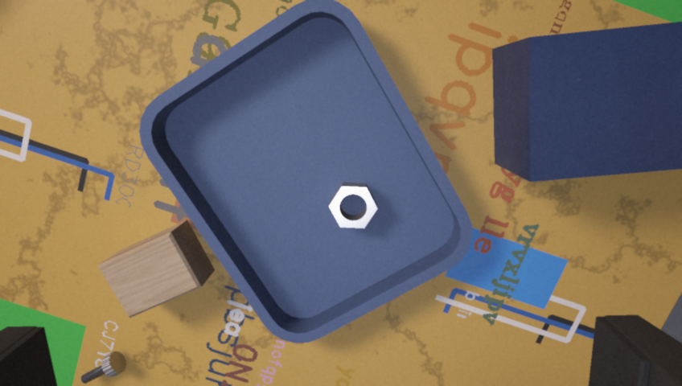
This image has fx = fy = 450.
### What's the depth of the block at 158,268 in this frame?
Around 0.204 metres

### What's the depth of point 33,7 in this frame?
Around 0.202 metres

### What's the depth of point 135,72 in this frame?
Around 0.207 metres

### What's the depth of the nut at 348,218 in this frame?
Around 0.209 metres

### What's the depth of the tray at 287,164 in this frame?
Around 0.211 metres

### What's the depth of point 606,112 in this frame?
Around 0.162 metres

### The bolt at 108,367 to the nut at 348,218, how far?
Around 0.146 metres

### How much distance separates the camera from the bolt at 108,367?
Around 0.229 metres

